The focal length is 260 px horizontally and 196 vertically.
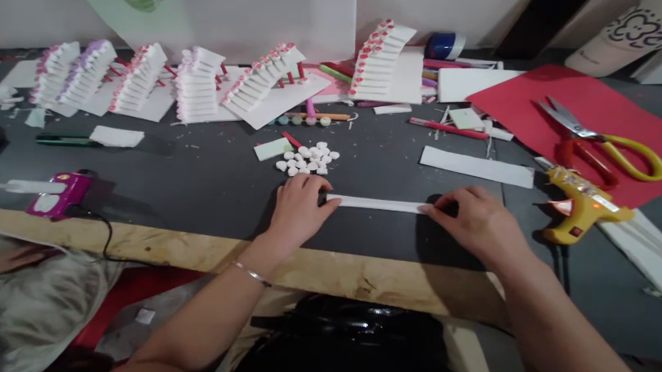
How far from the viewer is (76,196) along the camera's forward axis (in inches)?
16.09

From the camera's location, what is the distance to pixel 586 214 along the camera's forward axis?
401mm

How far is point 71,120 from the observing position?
1.535 feet

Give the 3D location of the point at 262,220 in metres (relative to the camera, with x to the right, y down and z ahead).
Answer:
(-0.110, 0.070, 0.411)

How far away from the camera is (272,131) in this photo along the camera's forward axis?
457 mm

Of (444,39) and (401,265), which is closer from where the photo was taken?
(401,265)

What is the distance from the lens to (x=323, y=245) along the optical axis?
1.316 feet

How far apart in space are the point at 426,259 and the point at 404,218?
0.072m

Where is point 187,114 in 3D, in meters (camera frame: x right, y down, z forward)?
(-0.285, -0.185, 0.458)

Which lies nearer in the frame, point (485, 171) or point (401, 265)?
point (401, 265)

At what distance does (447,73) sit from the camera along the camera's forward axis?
1.581ft

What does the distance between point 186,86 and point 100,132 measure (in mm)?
194

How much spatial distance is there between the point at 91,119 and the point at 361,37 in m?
0.610

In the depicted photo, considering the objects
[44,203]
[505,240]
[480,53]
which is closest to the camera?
[505,240]

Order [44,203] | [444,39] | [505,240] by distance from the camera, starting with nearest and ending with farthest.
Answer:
1. [505,240]
2. [44,203]
3. [444,39]

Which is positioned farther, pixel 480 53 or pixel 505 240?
pixel 480 53

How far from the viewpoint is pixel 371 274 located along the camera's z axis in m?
0.394

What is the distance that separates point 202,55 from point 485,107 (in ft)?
1.737

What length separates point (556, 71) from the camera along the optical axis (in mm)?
493

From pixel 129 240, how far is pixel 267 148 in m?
0.297

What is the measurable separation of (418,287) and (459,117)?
1.166ft

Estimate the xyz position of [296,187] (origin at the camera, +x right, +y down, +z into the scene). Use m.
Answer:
(-0.052, 0.001, 0.372)

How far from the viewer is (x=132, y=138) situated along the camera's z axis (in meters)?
0.432
